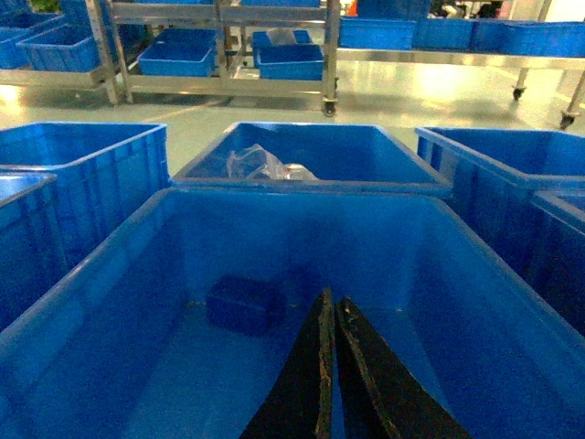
How far away from the viewer does the blue bin at (111,266) sit? Tell me briefly.
Somewhere near 29.0 centimeters.
Estimate depth: the spot at pixel (66,234). Tell me briefly.
About 51.5 centimeters.
Need depth of the spot at pixel (109,196) from the camera. Answer in a sentence.
The depth is 62.7 centimeters.
What's the distance to the spot at pixel (385,415) from the camera position? Tell me briefly.
Looks like 6.2 centimeters.
Depth comparison between the spot at pixel (82,236) and the spot at pixel (55,207): which is farther? Answer in a sentence.
The spot at pixel (82,236) is further.
